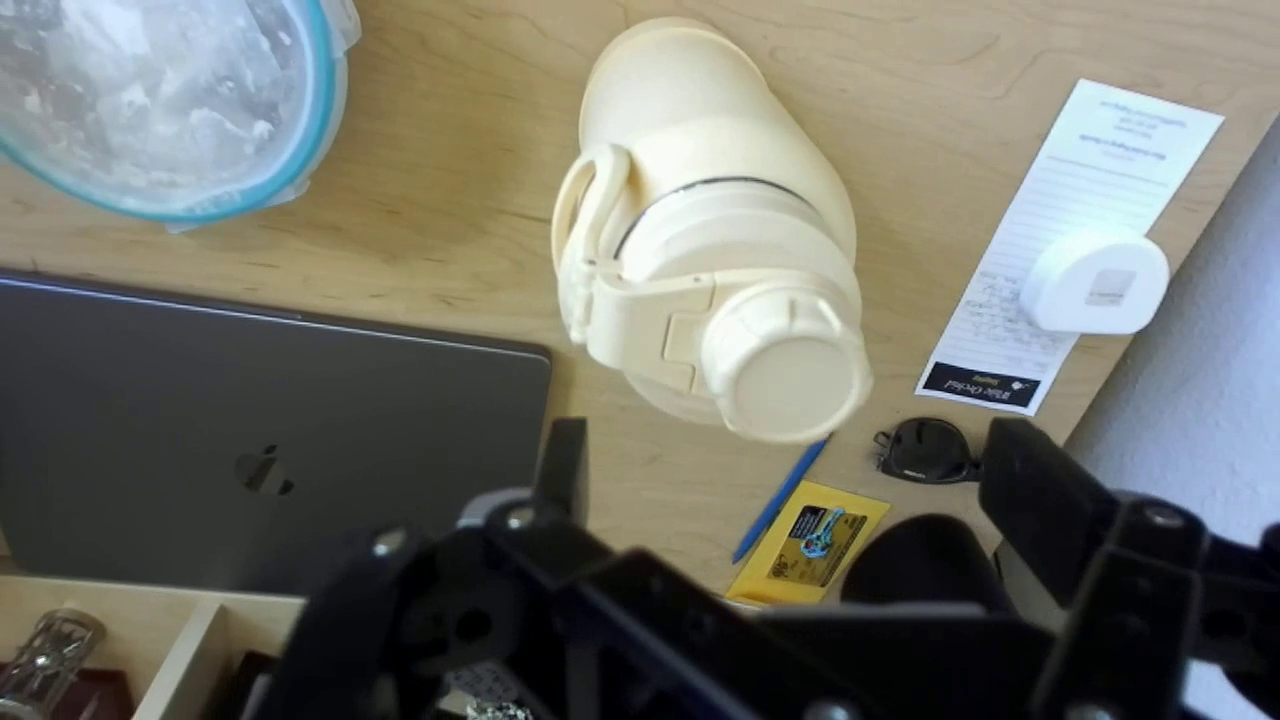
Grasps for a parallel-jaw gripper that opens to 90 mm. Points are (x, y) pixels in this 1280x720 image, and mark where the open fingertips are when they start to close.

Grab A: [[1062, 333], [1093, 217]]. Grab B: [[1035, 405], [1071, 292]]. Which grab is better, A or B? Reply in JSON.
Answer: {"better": "A", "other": "finger_hits_object"}

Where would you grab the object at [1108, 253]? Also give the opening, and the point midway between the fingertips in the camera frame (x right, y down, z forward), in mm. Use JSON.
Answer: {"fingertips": [[1067, 337], [1098, 212]], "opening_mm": 88, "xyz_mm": [275, -53, 463]}

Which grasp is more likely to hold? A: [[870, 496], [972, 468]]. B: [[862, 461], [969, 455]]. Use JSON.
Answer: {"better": "B", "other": "slips"}

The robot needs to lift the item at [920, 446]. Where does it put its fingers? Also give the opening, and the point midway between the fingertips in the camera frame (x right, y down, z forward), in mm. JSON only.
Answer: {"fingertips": [[865, 447], [968, 456]], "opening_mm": 80, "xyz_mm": [197, 65, 533]}

